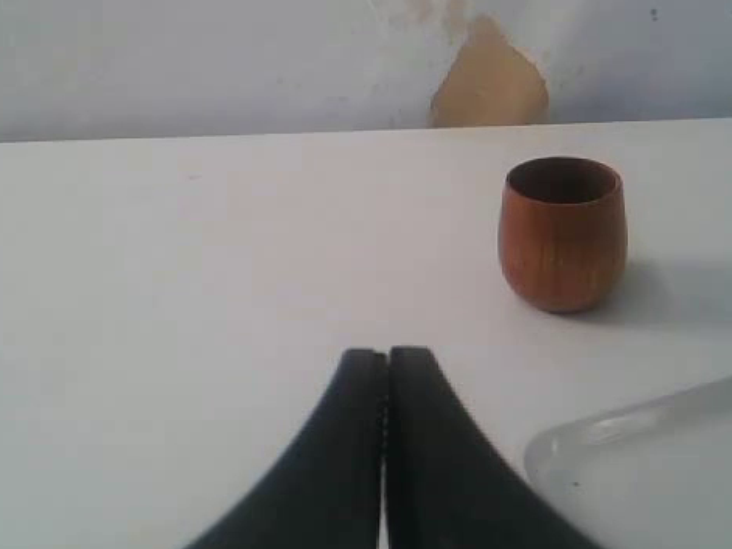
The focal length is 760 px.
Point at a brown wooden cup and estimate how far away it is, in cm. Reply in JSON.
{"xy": [564, 232], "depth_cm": 41.4}
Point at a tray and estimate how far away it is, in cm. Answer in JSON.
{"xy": [726, 486], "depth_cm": 34.1}
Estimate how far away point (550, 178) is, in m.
0.463
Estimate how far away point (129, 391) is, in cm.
42.3
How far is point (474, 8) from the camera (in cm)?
65.9
